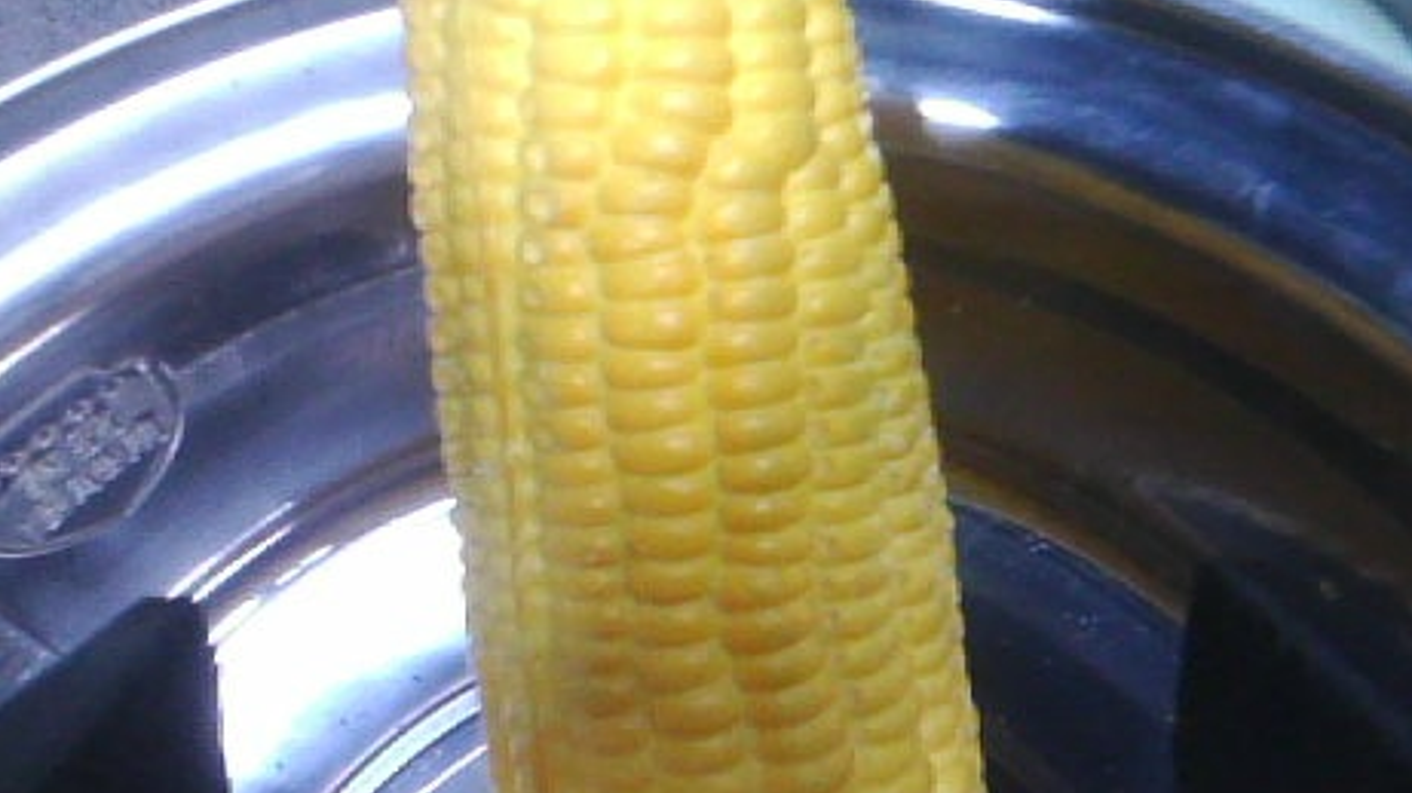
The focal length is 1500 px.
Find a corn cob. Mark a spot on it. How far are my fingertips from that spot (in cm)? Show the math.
Where the fingertips would meet: pixel (698, 677), depth ≈ 12.0 cm
Corn cob: pixel (693, 469), depth ≈ 11.5 cm
Ahead = object depth - fingertip depth = 11.5 - 12.0 = -0.5 cm
Right of the fingertips ≈ 0.0 cm
Down from the fingertips ≈ -1.7 cm
Distance = √(ahead² + right² + down²) = √((-0.5)² + 0.0² + (-1.7)²) = 1.8 cm
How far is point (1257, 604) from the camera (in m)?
0.11
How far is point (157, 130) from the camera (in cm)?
16.1
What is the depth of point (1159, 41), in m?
0.16
